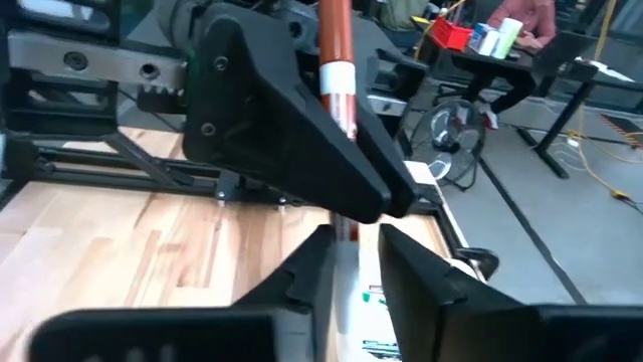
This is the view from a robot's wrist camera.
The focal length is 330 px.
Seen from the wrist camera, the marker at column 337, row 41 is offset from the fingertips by 0.7 centimeters to the left.
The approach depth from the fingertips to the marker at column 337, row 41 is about 2.1 centimeters.
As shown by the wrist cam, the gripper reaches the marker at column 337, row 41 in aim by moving up.
